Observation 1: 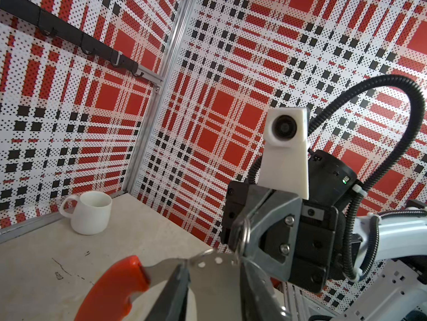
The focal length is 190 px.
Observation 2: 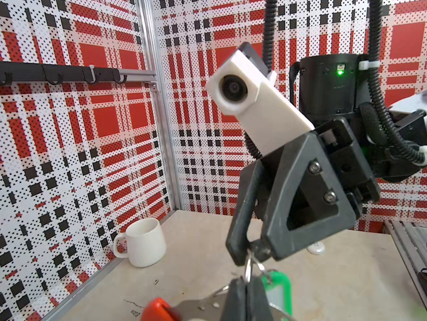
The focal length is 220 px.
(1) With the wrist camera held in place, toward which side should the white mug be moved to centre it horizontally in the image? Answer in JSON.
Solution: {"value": "right"}
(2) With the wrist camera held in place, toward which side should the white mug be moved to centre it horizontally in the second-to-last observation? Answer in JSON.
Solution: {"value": "right"}
